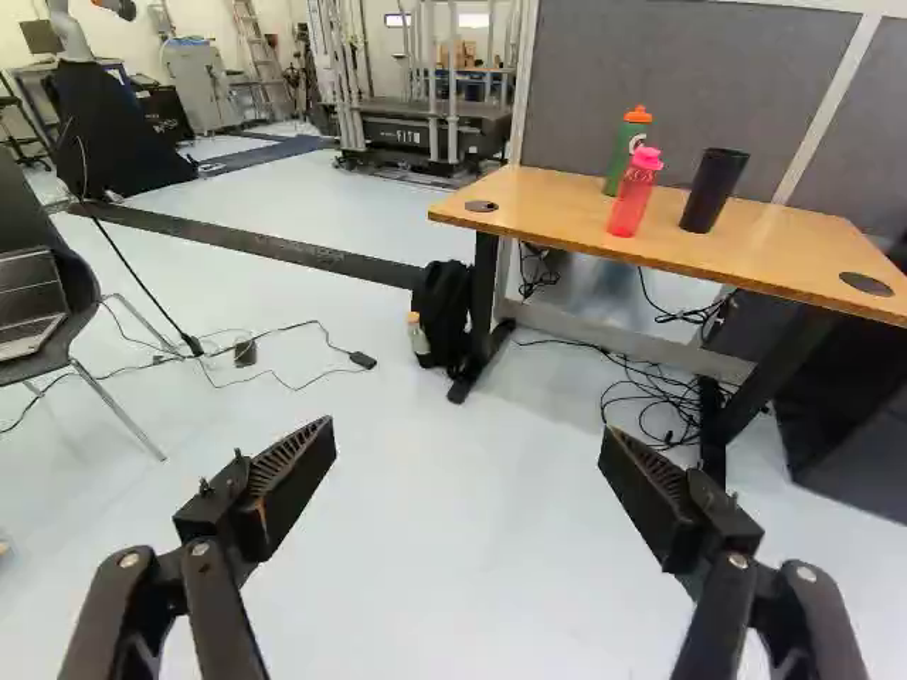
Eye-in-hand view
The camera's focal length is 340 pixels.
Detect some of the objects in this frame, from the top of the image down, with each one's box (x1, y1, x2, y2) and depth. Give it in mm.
- gray partition panel: [523, 0, 859, 200], 900 mm
- ladder: [232, 0, 295, 122], 5726 mm
- gray metal cabinet: [163, 38, 242, 135], 4230 mm
- green bottle: [604, 105, 652, 197], 893 mm
- pink water bottle: [607, 146, 663, 238], 698 mm
- black tumbler: [679, 147, 750, 234], 718 mm
- black backpack: [411, 261, 472, 377], 1242 mm
- black power adapter: [349, 351, 377, 370], 1456 mm

